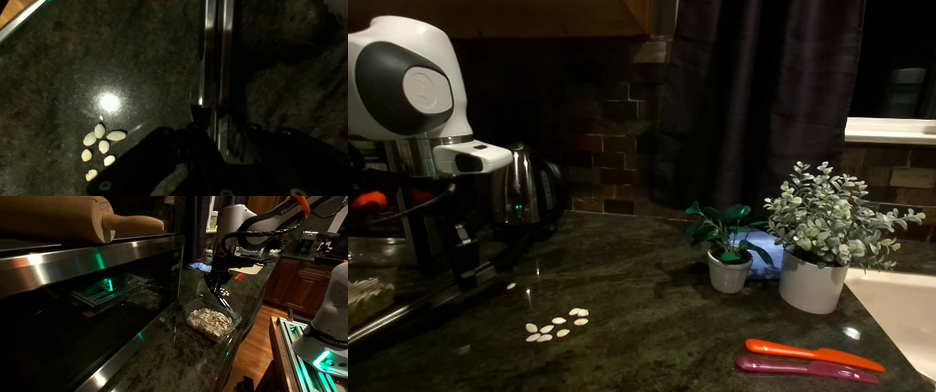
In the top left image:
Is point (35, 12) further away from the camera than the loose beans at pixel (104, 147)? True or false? false
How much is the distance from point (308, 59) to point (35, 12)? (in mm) 270 millimeters
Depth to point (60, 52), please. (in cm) 20.4 centimeters
